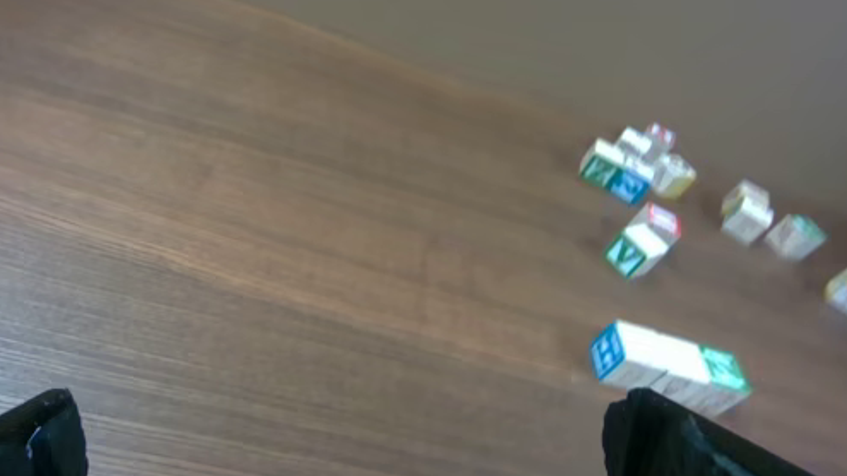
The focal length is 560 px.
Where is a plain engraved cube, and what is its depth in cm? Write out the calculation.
Location: (794, 237)
Endpoints: (778, 255), (812, 221)
Size in pixels = √((812 - 778)² + (255 - 221)²) = 48 px
True size ≈ 4.6 cm
Distance = focal length × true size / size in pixels = 560 × 4.6 / 48 = 53.7 cm
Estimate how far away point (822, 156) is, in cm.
64.1
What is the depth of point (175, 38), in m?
0.505
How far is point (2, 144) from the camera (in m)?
0.352
